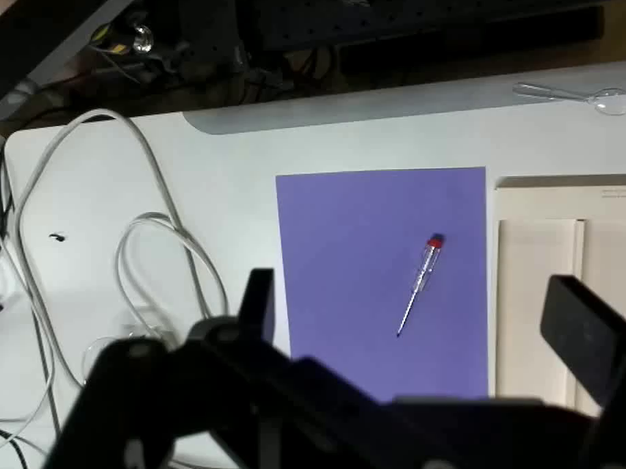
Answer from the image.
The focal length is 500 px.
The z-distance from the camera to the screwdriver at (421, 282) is 62.0 cm.
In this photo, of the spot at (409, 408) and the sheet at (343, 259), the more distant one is the sheet at (343, 259).
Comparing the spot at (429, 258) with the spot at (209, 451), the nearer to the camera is the spot at (429, 258).
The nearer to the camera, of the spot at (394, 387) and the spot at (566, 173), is the spot at (566, 173).
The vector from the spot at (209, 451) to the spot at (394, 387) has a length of 32.3 cm.
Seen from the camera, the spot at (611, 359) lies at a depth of 12.6 cm.
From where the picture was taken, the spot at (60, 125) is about 72.9 cm away.
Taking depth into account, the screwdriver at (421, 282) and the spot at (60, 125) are 55.4 cm apart.
